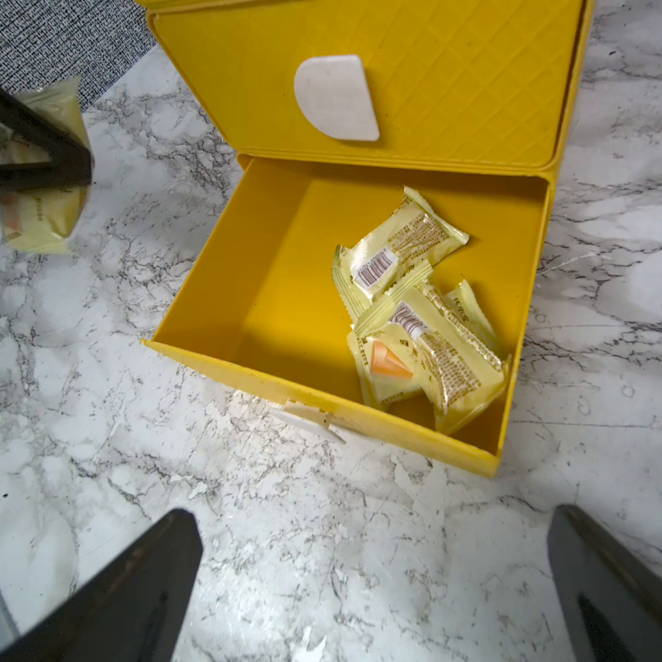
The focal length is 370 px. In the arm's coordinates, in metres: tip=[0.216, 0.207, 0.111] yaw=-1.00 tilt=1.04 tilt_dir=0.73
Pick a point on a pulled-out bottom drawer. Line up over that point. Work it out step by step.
Pulled-out bottom drawer: pixel (211, 275)
Where the gripper would land: (429, 549)
Offset right in the picture ≈ -0.120 m
Offset up in the picture ≈ 0.139 m
Picture right, in the arm's axes = (cos(yaw), sin(yaw)) = (cos(-1.00), sin(-1.00)) = (0.540, -0.841)
Picture up, in the arm's axes = (-sin(yaw), cos(yaw)) = (0.841, 0.540)
Move = offset right · picture right + offset up · picture up = -0.120 · (0.540, -0.841) + 0.139 · (0.841, 0.540) = (0.052, 0.176) m
New position = tip + move = (0.216, 0.207) + (0.052, 0.176) = (0.268, 0.383) m
Length of the move = √(0.052² + 0.176²) = 0.184 m
Already lined up (within 0.02 m)? 0.184 ≥ 0.02, so no
